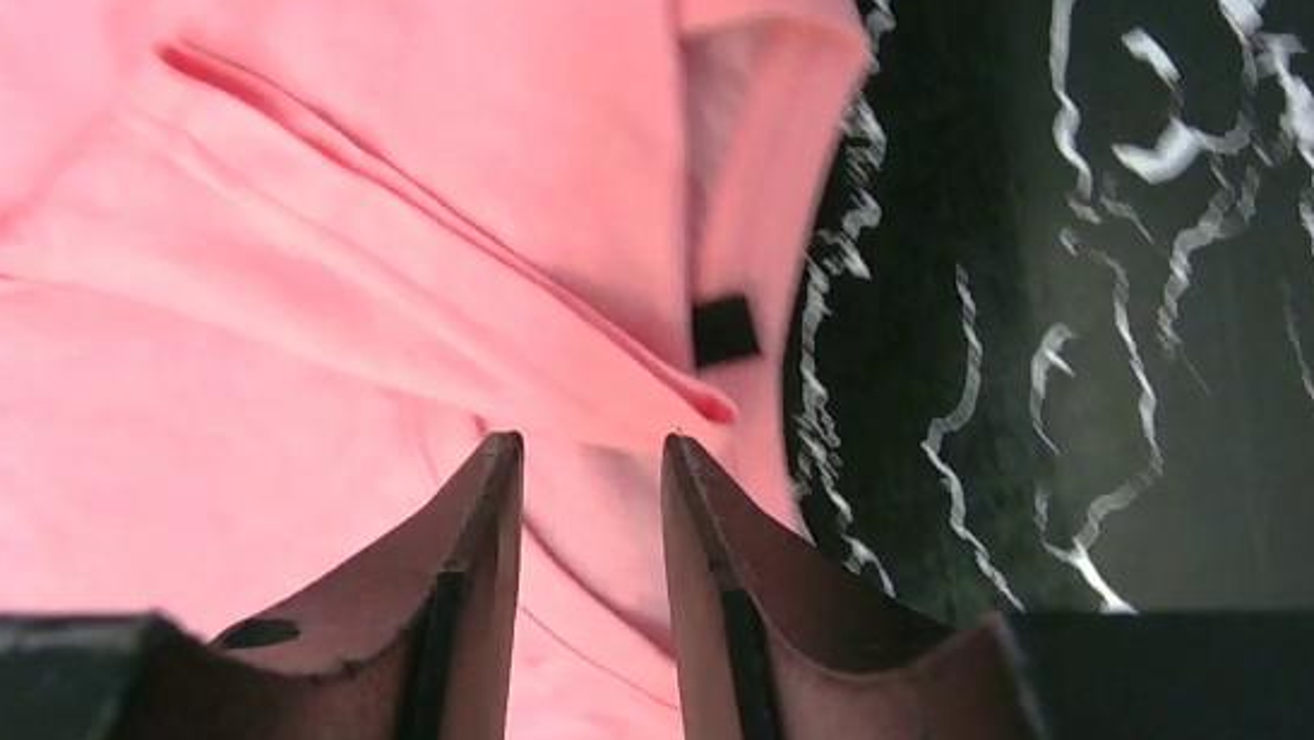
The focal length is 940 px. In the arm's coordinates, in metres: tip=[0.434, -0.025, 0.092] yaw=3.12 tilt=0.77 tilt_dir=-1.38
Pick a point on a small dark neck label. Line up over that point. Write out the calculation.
Small dark neck label: at (724, 330)
Going straight down, the gripper lands at: (654, 379)
Error right in the image ≈ 0.015 m
Error up in the image ≈ 0.011 m
Image right, in the arm's axes = (cos(yaw), sin(yaw)) = (cos(3.12), sin(3.12)) = (-1.000, 0.022)
Image up, in the arm's axes = (-sin(yaw), cos(yaw)) = (-0.022, -1.000)
Move = error right * image right + error up * image up = 0.015 * (-1.000, 0.022) + 0.011 * (-0.022, -1.000) = (-0.015, -0.011) m
Target = tip + move = (0.434, -0.025) + (-0.015, -0.011) = (0.419, -0.036) m
Distance to move = sqrt((-0.015)^2 + (-0.011)^2) = 0.019 m
Lined up before the move (within 0.02 m)? 0.019 < 0.02, so yes
